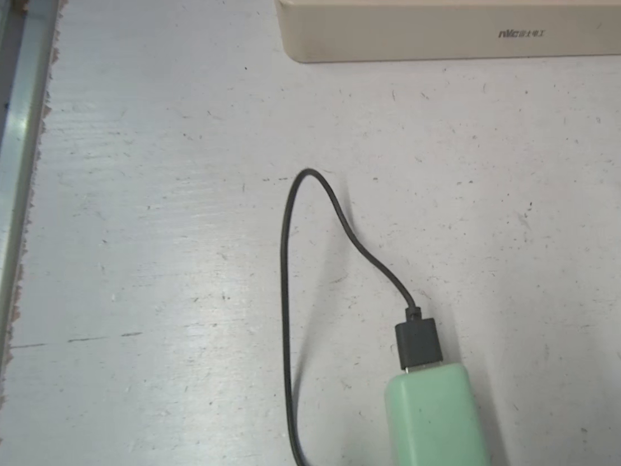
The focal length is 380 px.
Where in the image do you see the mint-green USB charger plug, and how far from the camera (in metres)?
(438,446), 0.101 metres

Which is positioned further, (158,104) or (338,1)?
(158,104)

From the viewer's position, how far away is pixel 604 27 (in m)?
0.176

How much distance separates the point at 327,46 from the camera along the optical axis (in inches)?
7.55

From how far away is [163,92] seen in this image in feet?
0.655

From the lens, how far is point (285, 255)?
0.157 meters

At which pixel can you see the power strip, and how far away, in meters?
[472,32], 0.182 meters

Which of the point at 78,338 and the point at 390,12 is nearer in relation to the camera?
the point at 78,338

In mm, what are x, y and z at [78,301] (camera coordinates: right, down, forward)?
(-84, 25, 162)

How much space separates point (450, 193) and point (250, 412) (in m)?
0.120

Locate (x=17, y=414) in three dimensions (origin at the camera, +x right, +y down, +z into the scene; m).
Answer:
(-0.097, 0.059, 0.148)

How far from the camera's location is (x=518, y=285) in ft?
0.486

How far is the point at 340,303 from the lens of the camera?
15.2 centimetres

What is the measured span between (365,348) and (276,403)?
38 millimetres

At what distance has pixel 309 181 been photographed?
6.83 inches

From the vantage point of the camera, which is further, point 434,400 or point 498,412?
point 498,412

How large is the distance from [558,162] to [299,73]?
0.440 feet

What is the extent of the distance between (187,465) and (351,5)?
185 millimetres

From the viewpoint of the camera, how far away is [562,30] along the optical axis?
0.178 metres
